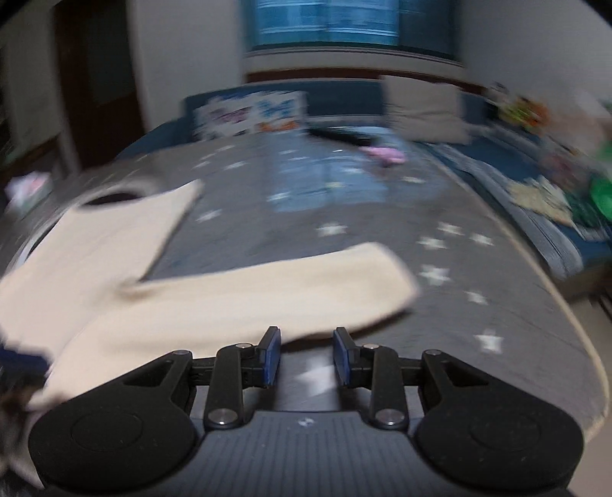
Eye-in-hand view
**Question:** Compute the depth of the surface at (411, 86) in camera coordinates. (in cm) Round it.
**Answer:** 157 cm

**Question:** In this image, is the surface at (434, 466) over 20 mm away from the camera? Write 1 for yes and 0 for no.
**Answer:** 1

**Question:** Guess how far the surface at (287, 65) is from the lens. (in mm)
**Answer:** 1987 mm

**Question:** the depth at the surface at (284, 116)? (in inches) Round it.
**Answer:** 58 in

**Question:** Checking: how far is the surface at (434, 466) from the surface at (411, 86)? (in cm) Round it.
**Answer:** 210 cm

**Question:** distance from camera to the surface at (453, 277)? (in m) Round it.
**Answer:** 0.22 m

